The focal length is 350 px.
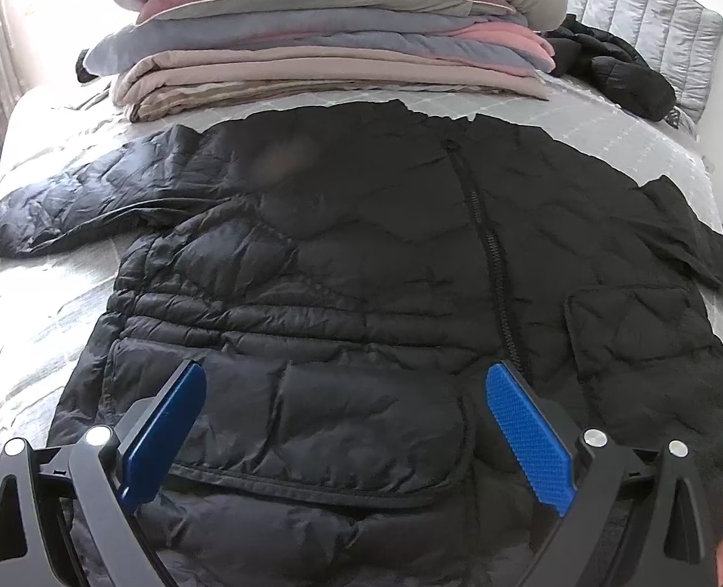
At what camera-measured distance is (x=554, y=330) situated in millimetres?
237

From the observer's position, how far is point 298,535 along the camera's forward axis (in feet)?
0.424

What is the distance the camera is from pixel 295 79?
0.479 meters

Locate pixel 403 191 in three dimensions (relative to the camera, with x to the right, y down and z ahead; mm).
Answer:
(40, -96, 320)

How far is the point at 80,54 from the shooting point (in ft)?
2.067

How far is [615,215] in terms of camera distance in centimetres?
32.6

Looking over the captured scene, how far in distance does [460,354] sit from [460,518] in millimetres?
107

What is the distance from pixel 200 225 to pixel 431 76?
1.624ft

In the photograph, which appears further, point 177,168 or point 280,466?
point 177,168

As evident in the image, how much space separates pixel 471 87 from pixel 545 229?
41.9 centimetres

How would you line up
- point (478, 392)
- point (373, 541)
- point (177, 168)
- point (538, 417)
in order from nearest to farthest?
1. point (538, 417)
2. point (373, 541)
3. point (478, 392)
4. point (177, 168)

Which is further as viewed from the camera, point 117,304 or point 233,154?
point 233,154

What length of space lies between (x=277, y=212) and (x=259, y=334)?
0.368 ft

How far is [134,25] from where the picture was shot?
35.8cm

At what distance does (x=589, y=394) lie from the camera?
20.2 centimetres

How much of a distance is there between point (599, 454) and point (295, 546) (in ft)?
0.427

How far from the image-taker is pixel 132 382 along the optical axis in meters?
0.172

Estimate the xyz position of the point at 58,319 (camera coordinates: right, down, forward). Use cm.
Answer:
(-24.5, 2.7, 20.5)

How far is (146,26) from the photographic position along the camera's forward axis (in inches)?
14.29

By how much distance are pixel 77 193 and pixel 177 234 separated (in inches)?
7.33

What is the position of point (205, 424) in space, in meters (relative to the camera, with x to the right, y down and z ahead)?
(-0.080, 0.070, 0.161)

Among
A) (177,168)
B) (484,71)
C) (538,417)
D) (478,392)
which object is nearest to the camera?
(538,417)

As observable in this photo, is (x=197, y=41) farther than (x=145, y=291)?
Yes
